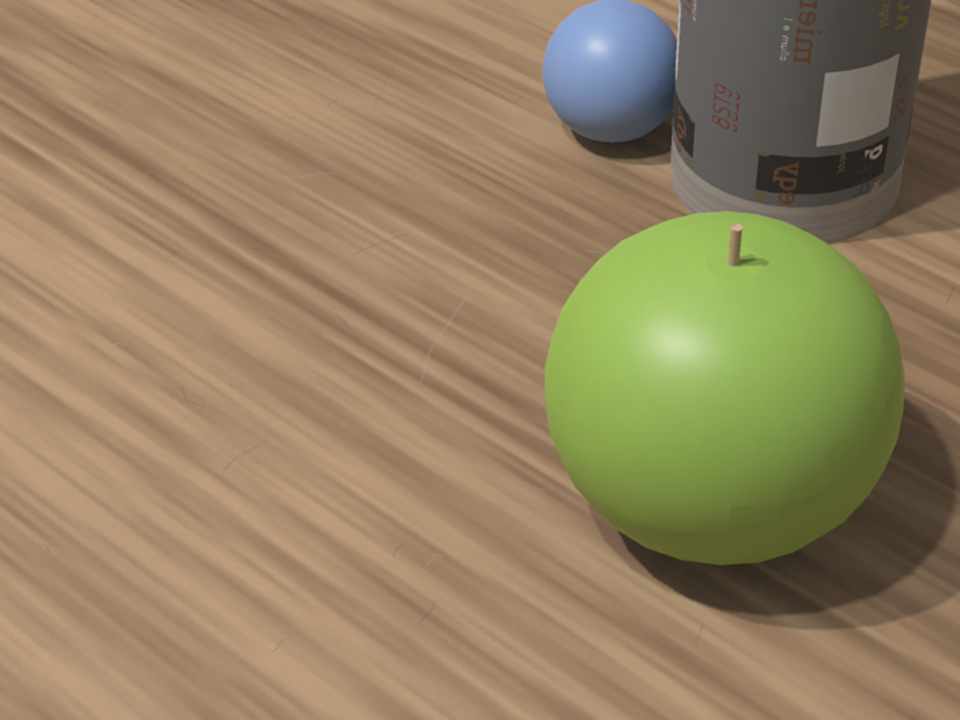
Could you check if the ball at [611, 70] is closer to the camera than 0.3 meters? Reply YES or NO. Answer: NO
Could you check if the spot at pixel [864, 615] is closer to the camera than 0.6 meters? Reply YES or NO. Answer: YES
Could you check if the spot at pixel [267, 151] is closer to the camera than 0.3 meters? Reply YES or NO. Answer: NO
